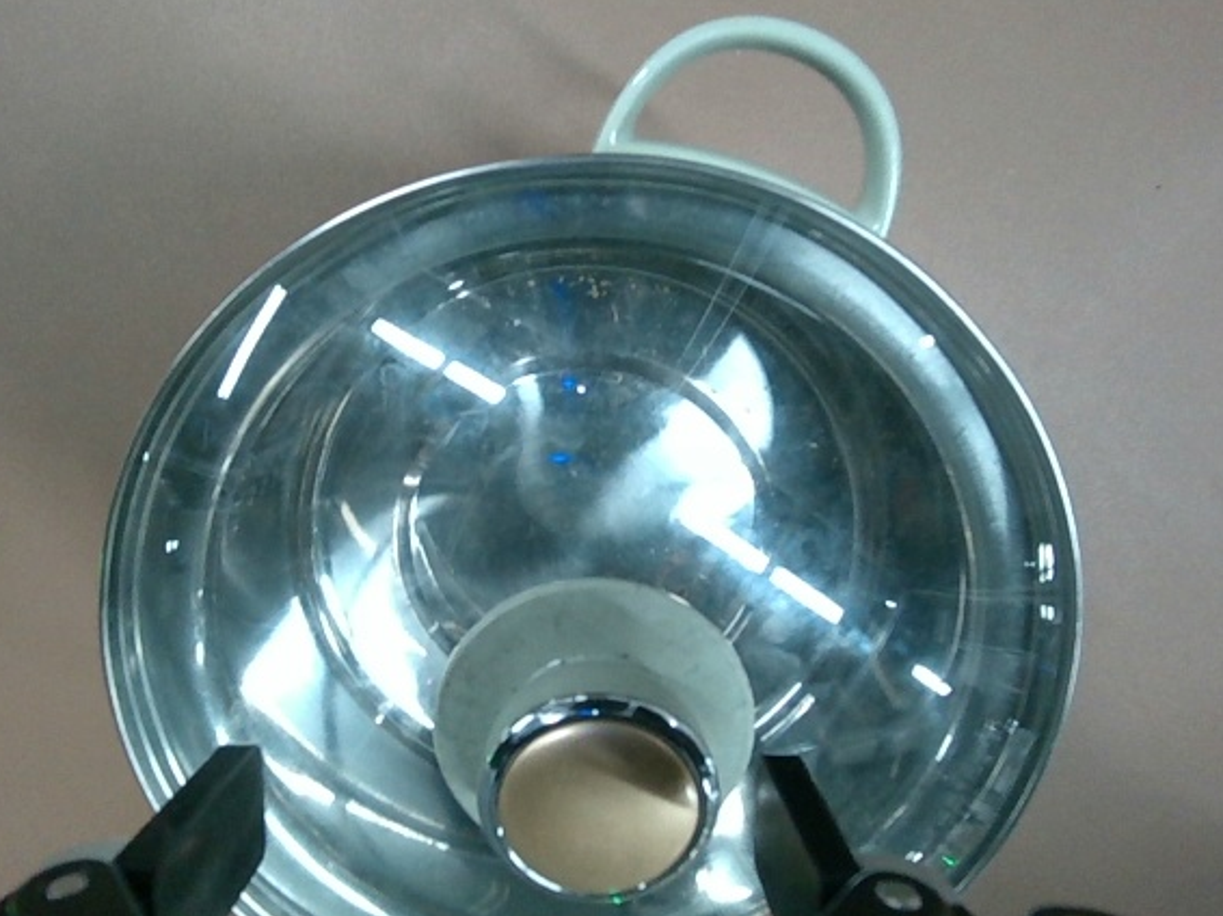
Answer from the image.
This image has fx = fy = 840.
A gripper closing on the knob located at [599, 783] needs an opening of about 58 millimetres.
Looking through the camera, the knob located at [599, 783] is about 147 millimetres away.
